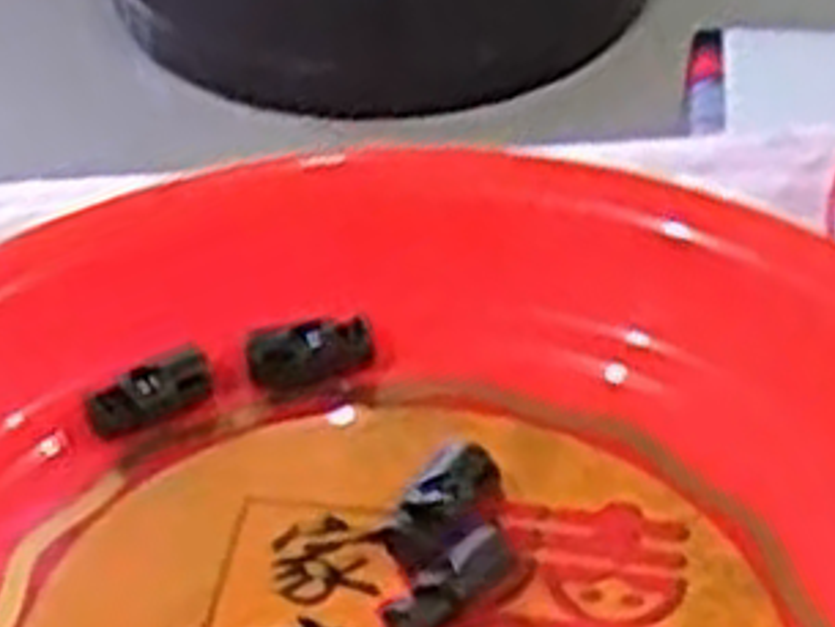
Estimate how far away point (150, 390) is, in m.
0.393
